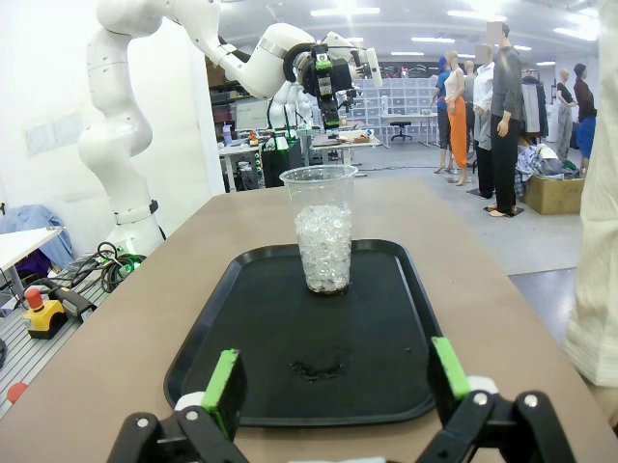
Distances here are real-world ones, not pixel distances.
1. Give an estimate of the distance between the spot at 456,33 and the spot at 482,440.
About 583cm apart.
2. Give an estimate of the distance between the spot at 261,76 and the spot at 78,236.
About 210cm apart.
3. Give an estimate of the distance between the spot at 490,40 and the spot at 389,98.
About 278cm apart.
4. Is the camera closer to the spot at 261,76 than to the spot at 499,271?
Nope.
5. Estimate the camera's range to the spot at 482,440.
Around 9cm.
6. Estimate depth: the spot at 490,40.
233cm or so.
